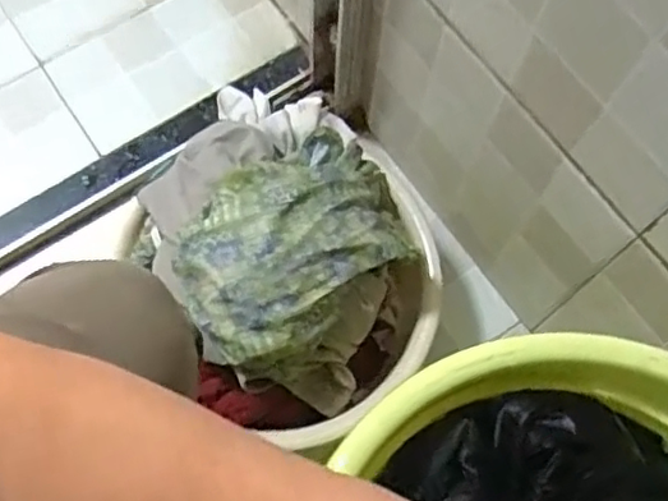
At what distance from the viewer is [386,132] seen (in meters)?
0.835

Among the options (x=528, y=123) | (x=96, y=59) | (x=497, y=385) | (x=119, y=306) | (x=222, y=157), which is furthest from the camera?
(x=96, y=59)

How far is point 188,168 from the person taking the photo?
69.8 cm

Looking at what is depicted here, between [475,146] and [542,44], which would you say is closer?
[542,44]

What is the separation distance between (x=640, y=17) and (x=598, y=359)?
210 millimetres

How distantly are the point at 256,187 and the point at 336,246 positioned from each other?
90 mm

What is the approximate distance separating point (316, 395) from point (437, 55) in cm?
31.7

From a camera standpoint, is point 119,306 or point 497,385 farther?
point 497,385

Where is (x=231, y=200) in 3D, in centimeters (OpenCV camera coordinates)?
(-8.4, -4.1, 62.0)

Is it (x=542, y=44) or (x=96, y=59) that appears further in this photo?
(x=96, y=59)

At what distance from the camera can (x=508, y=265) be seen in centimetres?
79.2

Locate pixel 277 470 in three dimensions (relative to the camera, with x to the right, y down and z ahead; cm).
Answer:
(-2.2, 8.7, 29.8)

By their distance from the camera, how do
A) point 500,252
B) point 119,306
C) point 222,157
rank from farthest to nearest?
point 500,252, point 222,157, point 119,306

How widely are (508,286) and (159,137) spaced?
1.378 feet

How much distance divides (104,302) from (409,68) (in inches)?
18.33

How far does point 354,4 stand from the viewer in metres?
0.703

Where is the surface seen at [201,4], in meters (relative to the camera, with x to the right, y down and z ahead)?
(-0.163, -0.301, 0.924)

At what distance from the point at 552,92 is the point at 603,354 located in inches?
7.55

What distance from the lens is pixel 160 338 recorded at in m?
0.358

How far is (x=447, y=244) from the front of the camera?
823 mm

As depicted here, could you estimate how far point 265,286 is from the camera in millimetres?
594

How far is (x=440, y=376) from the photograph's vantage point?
49.3 centimetres

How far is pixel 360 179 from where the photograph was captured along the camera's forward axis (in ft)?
2.224
